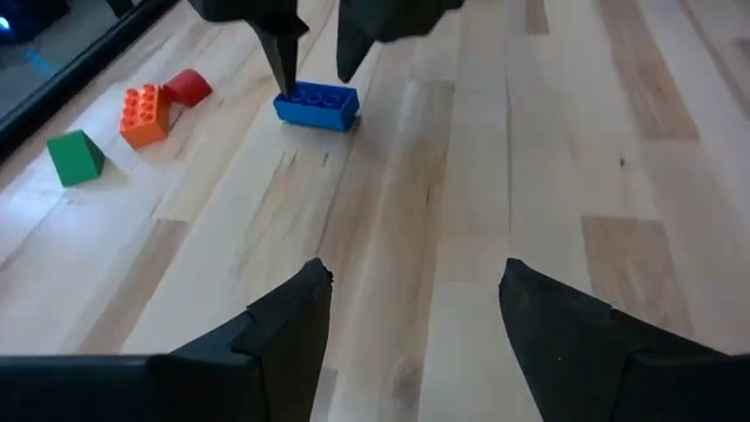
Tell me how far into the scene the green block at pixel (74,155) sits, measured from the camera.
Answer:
0.312 meters
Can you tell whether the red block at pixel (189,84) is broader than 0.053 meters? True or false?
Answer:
False
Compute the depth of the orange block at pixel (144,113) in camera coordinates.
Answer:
0.329 meters
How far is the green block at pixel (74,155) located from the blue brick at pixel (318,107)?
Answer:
0.208 meters
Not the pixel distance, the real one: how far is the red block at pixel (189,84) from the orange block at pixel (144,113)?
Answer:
0.055 meters
